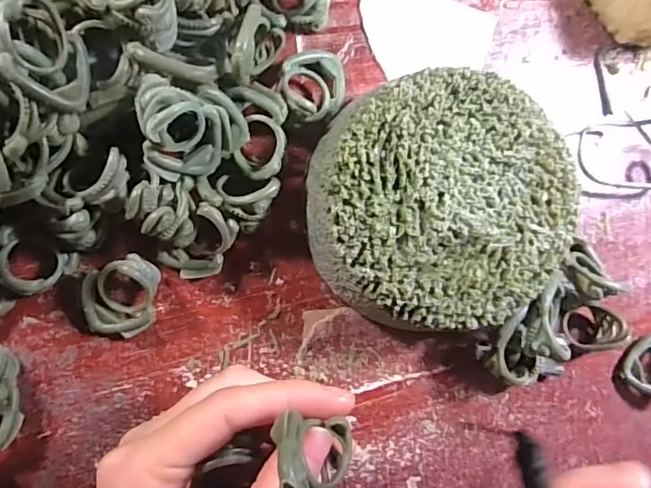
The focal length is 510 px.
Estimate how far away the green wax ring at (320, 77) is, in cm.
21.9
